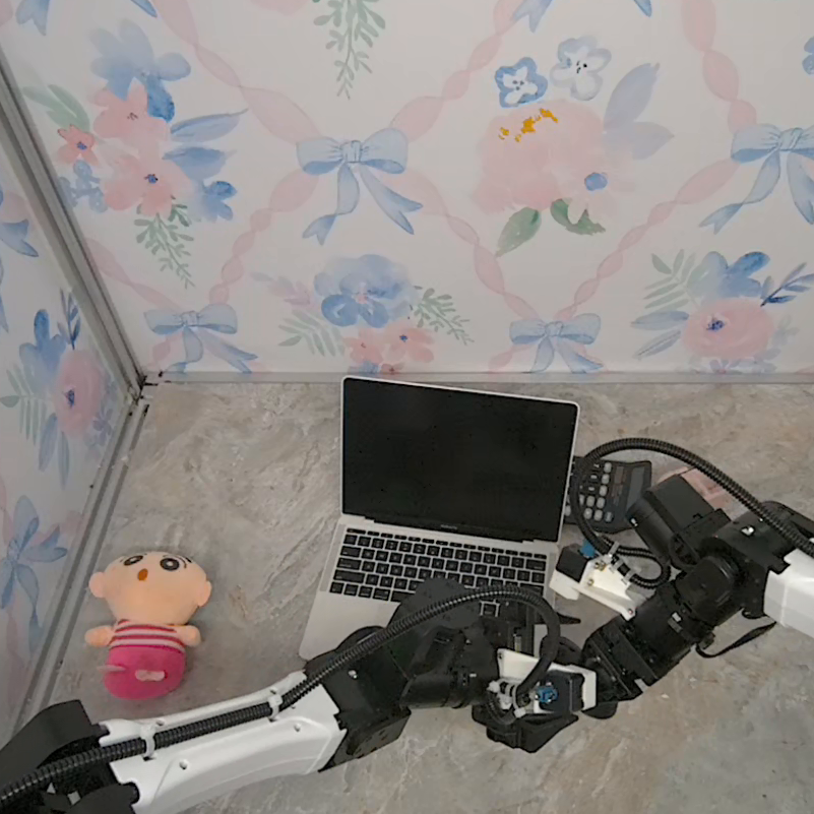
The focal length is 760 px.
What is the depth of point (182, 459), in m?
1.122
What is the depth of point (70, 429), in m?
1.092
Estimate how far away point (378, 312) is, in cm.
116.8
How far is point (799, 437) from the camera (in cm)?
115.3
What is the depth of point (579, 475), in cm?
108.4
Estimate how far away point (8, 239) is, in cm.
93.0
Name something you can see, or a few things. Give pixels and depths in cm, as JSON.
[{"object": "silver laptop black screen", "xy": [483, 516], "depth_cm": 103.7}, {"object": "black wireless mouse", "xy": [527, 732], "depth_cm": 69.6}, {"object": "black calculator", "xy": [609, 488], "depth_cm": 106.1}, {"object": "plush doll pink striped", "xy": [153, 600], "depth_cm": 89.8}]
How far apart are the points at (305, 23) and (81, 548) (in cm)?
74.6
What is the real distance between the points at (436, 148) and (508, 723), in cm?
69.9
